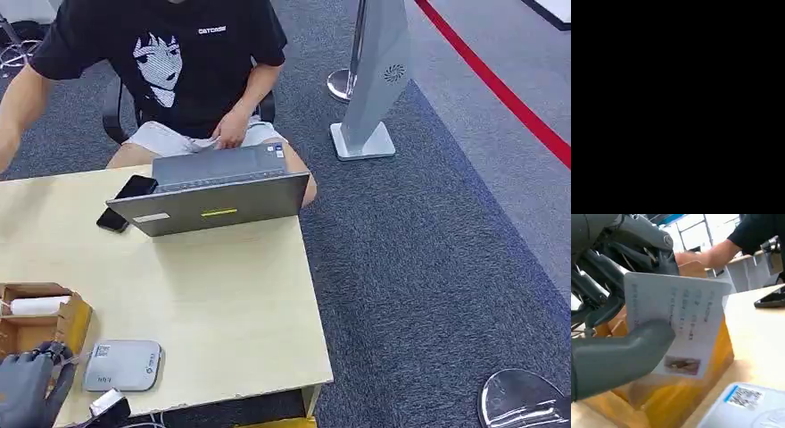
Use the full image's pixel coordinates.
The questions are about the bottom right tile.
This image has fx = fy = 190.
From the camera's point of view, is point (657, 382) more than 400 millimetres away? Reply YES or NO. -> NO
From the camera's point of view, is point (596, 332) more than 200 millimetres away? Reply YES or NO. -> YES
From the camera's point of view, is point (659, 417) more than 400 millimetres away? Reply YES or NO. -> NO
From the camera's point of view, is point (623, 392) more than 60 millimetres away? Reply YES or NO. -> YES
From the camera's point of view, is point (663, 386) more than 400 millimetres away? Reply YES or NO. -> NO
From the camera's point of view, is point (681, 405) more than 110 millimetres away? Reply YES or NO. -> YES
